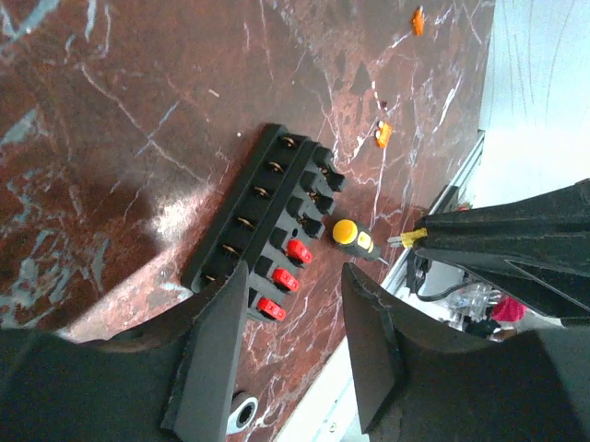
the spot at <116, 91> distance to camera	0.120 m
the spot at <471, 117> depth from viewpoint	0.564 m
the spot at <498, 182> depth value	0.747 m
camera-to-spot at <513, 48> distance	0.580 m
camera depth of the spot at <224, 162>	0.167 m
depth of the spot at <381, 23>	0.259 m
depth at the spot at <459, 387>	0.048 m
